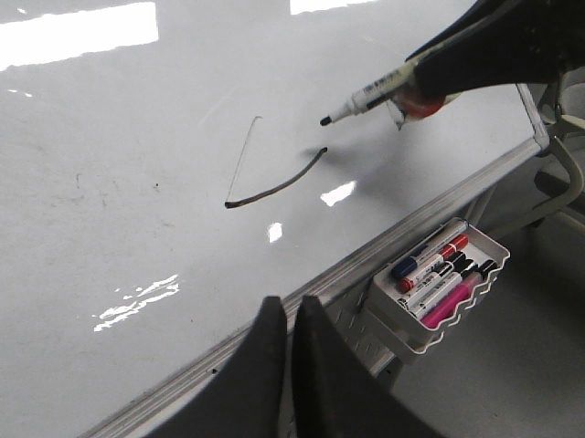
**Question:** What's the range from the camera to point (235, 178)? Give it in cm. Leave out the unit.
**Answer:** 26.6

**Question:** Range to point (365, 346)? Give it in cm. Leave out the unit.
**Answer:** 59.5

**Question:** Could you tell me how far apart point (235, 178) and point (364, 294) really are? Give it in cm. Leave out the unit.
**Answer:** 29.9

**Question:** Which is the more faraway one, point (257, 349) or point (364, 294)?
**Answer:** point (364, 294)

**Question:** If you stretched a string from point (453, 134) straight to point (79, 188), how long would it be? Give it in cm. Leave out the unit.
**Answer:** 31.1

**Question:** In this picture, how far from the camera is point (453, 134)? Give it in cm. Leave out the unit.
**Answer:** 40.2

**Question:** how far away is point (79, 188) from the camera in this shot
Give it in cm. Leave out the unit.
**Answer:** 21.6

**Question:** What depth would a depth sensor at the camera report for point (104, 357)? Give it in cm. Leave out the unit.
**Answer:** 20.6

